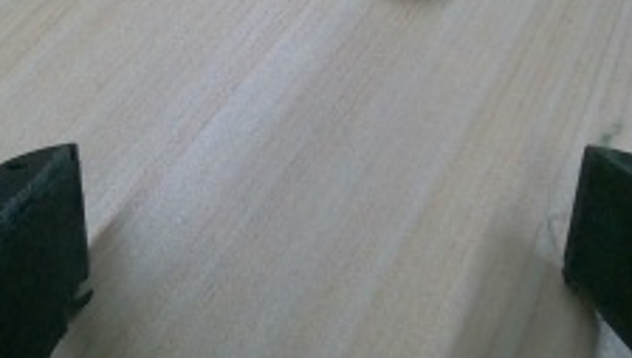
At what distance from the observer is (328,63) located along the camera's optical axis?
0.400 feet

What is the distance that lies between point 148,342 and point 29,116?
0.05m

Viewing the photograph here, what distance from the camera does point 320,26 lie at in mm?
126

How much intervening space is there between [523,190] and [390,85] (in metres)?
0.03

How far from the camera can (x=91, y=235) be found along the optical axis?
0.342 ft

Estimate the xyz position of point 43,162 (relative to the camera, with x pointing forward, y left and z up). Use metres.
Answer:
(0.077, 0.035, 0.002)

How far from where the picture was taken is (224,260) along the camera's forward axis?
0.10 metres

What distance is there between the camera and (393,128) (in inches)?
4.60

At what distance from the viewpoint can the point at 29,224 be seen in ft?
0.23

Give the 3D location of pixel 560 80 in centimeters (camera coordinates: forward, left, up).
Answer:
(12.4, -4.8, 2.0)

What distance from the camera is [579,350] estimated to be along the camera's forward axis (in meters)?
0.10

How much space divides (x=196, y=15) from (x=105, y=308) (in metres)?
0.06

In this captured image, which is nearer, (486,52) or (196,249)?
(196,249)

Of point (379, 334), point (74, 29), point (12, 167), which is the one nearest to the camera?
point (12, 167)

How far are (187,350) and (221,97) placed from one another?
47 mm

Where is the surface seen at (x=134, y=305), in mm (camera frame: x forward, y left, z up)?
(100, 30, -21)

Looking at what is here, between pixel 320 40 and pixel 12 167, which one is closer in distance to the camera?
pixel 12 167

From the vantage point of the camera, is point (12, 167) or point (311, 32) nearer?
point (12, 167)

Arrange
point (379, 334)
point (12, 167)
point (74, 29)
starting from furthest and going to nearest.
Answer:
point (74, 29) → point (379, 334) → point (12, 167)

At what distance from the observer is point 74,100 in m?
0.12

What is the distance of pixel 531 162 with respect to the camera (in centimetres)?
11.6

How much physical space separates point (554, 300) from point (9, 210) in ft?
0.28

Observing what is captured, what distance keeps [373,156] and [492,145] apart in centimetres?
2.2
